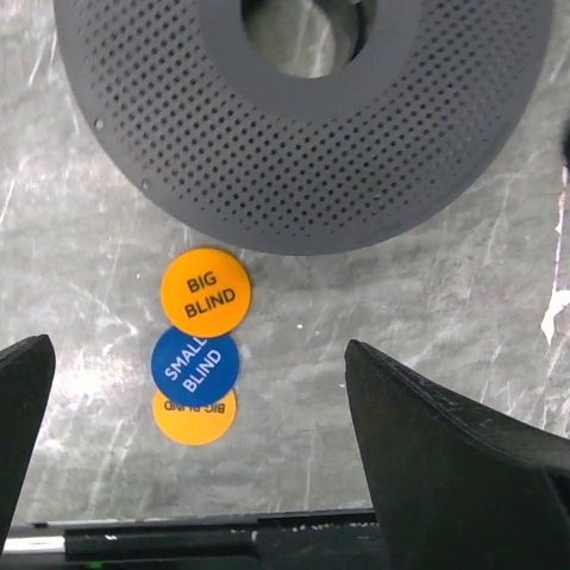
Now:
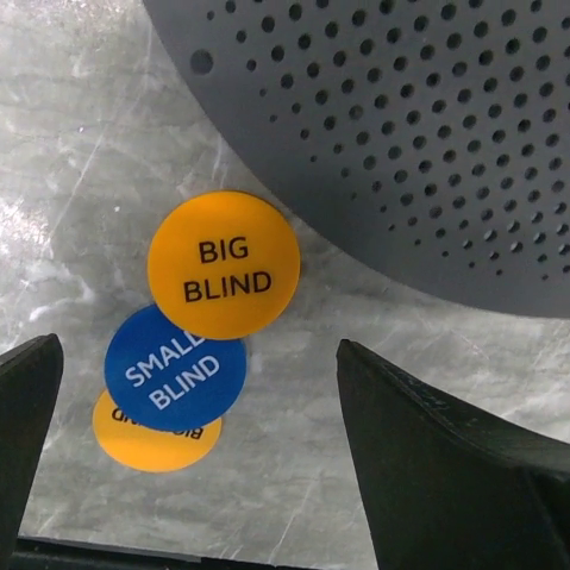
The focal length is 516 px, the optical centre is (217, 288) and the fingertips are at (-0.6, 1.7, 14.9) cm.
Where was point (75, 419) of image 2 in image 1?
[143, 417]
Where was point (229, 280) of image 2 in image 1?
[210, 298]
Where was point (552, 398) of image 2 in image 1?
[453, 329]
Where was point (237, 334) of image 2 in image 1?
[224, 331]
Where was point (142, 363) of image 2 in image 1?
[173, 364]
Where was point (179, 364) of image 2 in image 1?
[195, 360]
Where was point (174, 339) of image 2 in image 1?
[188, 344]
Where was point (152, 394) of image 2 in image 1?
[184, 383]
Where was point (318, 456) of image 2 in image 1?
[309, 411]
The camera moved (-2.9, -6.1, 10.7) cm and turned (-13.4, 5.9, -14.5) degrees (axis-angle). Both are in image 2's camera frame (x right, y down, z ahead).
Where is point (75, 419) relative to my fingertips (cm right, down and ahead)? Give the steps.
Match in image 1: (143, 417)
Lens distortion: small
Without the rotation = (143, 417) rotated by (13.4, -5.9, 14.5) degrees = (76, 267)
Shift in y = 267 − 419 = -152 px
Pixels from centre = 267 − 288 = -21 px
Depth = (focal length × move down − pixels from centre × move ahead) ÷ shift = (516 × (-6.1) − (-21) × 10.7) ÷ (-152) = (-3147.6 − (-224.7)) ÷ (-152) = -2922.9 ÷ (-152) = 19.2 cm
Right of the camera = (x − centre x) × depth ÷ focal length = (75 − 217) × 19.2 ÷ 516 = -5.3 cm
Down from the camera = (y − centre y) × depth ÷ focal length = (419 − 288) × 19.2 ÷ 516 = 4.9 cm
From the fingertips = (right, down, depth) − fingertips = (-5.3, 4.9, 19.2) − (-0.6, 1.7, 14.9) = (-4.7, 3.2, 4.3) cm
Would closing now pinch that exact spot? no
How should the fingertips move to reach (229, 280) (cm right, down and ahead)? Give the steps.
Match in image 1: (210, 298)
Lens distortion: small
Without the rotation = (210, 298) rotated by (13.4, -5.9, 14.5) degrees = (169, 167)
Shift in y = 167 − 280 = -113 px
Pixels from centre = 167 − 288 = -121 px
Depth = (focal length × move down − pixels from centre × move ahead) ÷ shift = (516 × (-6.1) − (-121) × 10.7) ÷ (-113) = (-3147.6 − (-1294.7)) ÷ (-113) = -1852.9 ÷ (-113) = 16.4 cm
Right of the camera = (x − centre x) × depth ÷ focal length = (229 − 217) × 16.4 ÷ 516 = 0.4 cm
Down from the camera = (y − centre y) × depth ÷ focal length = (280 − 288) × 16.4 ÷ 516 = -0.3 cm
From the fingertips = (right, down, depth) − fingertips = (0.4, -0.3, 16.4) − (-0.6, 1.7, 14.9) = (1.0, -2.0, 1.5) cm
Would closing now pinch that exact spot? no
